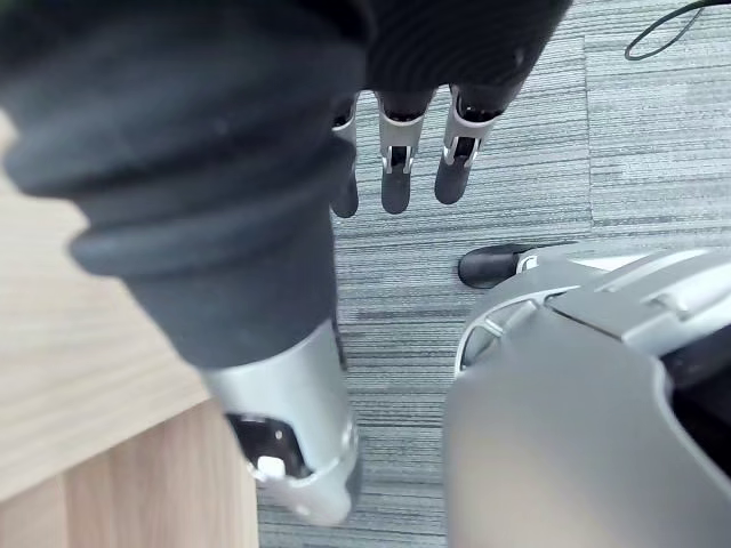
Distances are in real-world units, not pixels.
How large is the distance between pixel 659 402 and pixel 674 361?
2.3cm

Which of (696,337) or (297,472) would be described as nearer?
(297,472)

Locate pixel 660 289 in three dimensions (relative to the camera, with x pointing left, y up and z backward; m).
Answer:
(-0.104, -0.001, -0.118)

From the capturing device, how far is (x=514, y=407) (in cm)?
12.0

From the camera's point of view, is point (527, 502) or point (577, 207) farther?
point (577, 207)

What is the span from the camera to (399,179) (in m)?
0.18

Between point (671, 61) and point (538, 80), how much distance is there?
0.19 meters

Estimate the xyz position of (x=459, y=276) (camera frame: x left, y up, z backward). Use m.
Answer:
(-0.173, 0.018, -0.577)

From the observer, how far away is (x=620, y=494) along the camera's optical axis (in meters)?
0.08

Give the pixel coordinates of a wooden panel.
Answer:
[69, 400]

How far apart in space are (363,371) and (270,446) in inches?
22.01

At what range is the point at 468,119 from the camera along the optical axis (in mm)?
119

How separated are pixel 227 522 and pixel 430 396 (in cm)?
40.5

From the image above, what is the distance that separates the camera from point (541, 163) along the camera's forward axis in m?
0.56

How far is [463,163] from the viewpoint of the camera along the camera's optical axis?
162 millimetres

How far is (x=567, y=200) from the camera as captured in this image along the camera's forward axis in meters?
0.55

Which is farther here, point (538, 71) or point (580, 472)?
point (538, 71)

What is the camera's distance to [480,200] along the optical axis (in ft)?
1.88
